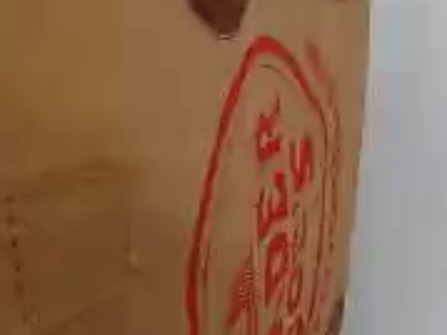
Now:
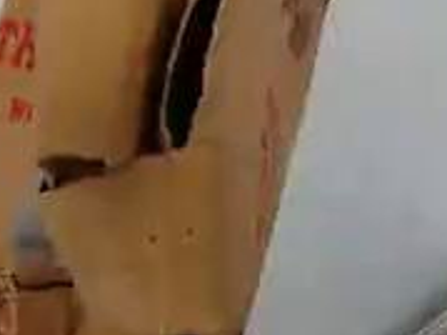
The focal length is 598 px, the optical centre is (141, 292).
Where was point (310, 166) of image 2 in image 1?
out of view
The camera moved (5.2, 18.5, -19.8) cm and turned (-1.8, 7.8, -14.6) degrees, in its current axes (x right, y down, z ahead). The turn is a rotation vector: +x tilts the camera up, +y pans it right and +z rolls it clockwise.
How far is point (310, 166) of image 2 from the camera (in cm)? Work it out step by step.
In image 1: out of view, so can't triangulate
Estimated depth ≈ 60.5 cm
